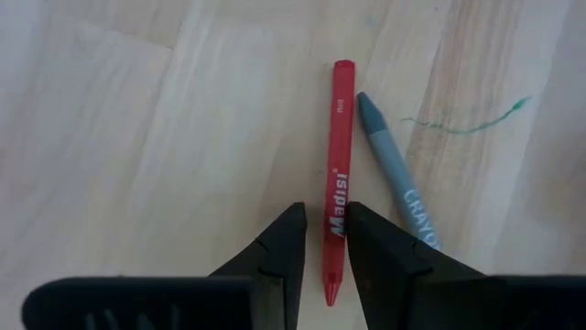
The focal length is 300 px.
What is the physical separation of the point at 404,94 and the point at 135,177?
102mm

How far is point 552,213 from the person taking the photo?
0.381 ft

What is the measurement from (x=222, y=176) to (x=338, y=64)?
57 mm

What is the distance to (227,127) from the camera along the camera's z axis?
10.6 centimetres

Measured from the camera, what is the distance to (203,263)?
107 mm

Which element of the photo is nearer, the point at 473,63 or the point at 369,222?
the point at 369,222

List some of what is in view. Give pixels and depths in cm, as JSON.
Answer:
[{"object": "red crayon", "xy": [341, 137], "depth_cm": 10.2}, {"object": "grey crayon", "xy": [394, 174], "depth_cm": 10.5}]

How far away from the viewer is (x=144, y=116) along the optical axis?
0.104 metres

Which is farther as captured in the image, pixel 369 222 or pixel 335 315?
pixel 335 315

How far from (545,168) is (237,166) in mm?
120

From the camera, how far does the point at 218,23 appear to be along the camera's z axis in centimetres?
10.6

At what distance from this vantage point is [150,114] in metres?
0.105

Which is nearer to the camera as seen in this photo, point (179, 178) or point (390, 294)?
point (390, 294)

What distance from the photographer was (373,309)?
0.244 ft

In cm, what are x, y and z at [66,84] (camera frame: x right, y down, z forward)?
(-8.0, -2.9, 10.3)

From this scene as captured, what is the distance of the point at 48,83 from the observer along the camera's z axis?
0.102 metres

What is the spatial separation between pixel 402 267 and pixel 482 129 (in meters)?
0.080

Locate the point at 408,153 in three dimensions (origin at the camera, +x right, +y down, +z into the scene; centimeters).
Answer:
(4.3, -0.5, 11.1)
